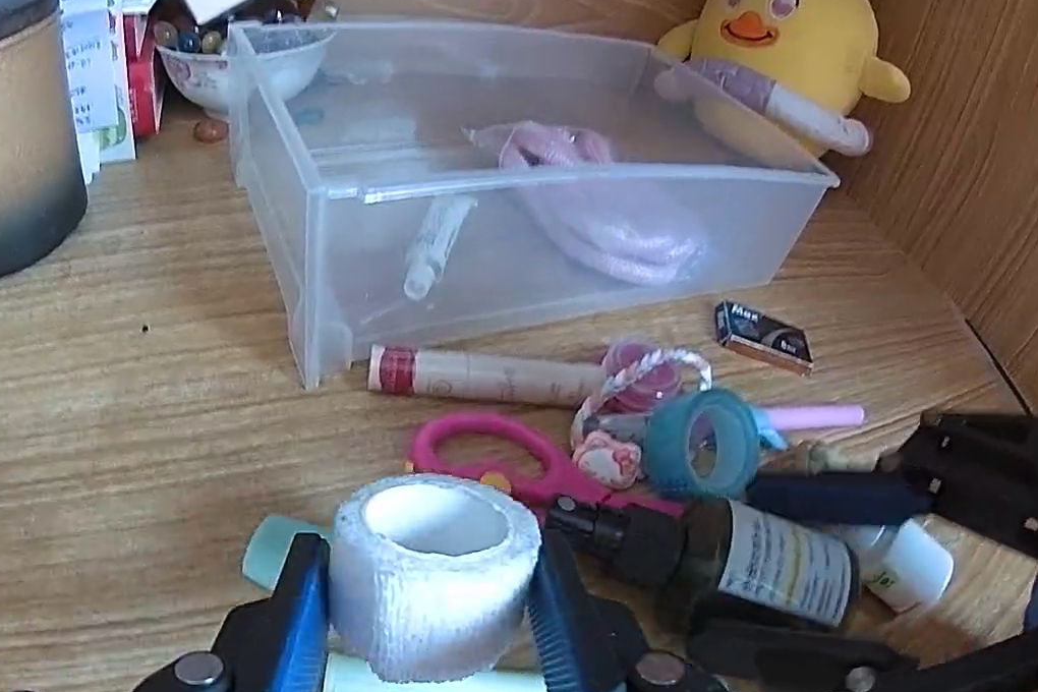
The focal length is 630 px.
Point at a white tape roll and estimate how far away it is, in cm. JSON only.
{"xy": [434, 584], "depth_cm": 9.6}
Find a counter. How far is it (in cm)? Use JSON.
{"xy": [24, 466], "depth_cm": 17.2}
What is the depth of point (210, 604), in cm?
15.6
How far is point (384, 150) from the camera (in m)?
0.322
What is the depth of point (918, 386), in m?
0.270
